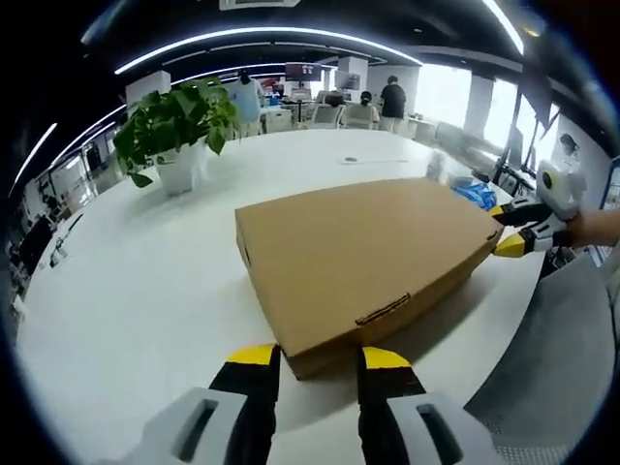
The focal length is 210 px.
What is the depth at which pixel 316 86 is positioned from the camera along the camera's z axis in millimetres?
2984

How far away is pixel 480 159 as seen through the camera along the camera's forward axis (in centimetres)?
154.9

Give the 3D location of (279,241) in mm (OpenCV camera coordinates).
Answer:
(-30, -8, 149)

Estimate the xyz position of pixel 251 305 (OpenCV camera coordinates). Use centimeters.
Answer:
(-7.7, 5.9, 21.7)

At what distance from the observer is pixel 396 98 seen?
242.8cm

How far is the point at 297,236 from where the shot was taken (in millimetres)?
152

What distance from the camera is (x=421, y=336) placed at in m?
0.191

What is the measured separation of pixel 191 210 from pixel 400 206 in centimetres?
39.6

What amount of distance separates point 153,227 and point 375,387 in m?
0.469

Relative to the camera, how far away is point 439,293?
0.481 feet

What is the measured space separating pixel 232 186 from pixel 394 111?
336.5cm

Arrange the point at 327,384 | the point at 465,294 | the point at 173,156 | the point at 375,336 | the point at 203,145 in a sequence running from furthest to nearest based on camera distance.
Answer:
the point at 203,145, the point at 173,156, the point at 465,294, the point at 327,384, the point at 375,336

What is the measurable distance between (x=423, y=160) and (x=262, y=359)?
2.837ft

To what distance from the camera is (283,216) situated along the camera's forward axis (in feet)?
0.571

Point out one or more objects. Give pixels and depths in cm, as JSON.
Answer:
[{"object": "table", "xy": [145, 291], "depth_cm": 21.4}, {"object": "potted plant", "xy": [179, 126], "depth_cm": 28.6}]

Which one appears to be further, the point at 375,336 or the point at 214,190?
the point at 214,190

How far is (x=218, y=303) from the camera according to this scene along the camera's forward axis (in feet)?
0.706
